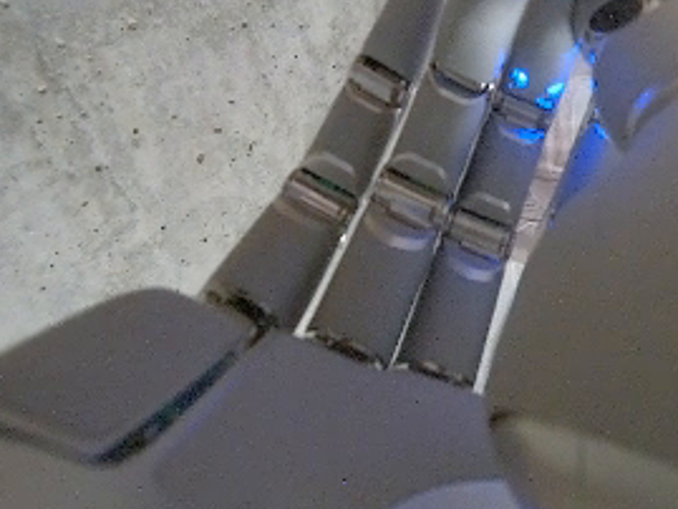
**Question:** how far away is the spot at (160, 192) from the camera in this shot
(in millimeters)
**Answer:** about 543 millimeters

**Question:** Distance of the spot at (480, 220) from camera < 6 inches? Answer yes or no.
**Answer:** yes

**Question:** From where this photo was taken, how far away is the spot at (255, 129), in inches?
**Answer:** about 23.6 inches

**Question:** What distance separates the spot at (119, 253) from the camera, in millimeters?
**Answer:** about 530 millimeters

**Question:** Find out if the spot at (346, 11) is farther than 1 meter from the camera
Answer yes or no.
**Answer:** no

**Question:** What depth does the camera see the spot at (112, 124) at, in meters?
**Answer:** about 0.502 meters

